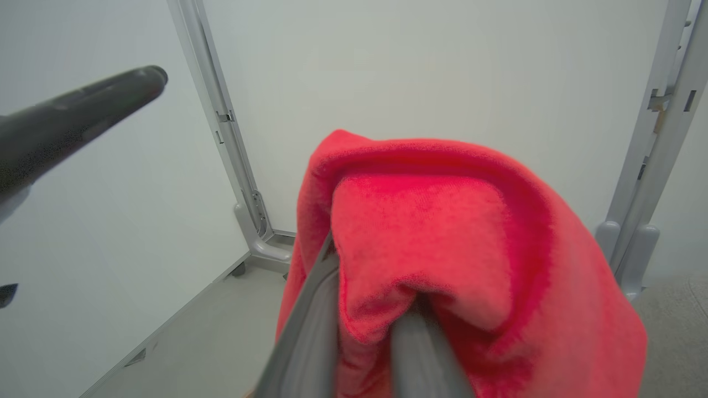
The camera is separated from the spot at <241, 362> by 60.7 cm.
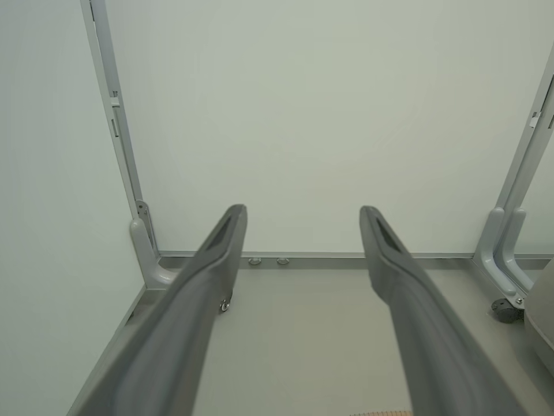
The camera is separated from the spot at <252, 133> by 62.3 cm.
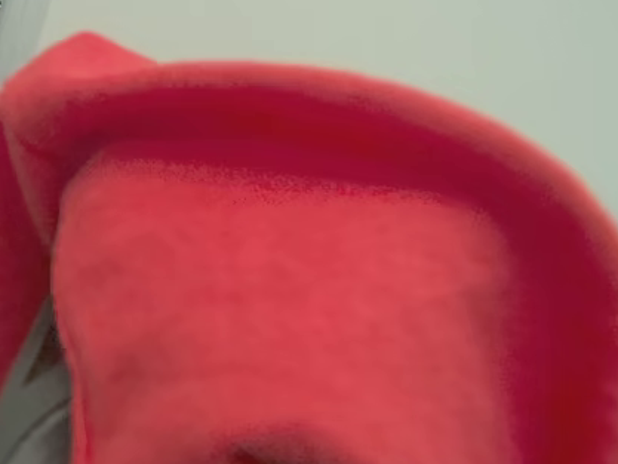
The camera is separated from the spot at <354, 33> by 69.7 cm.
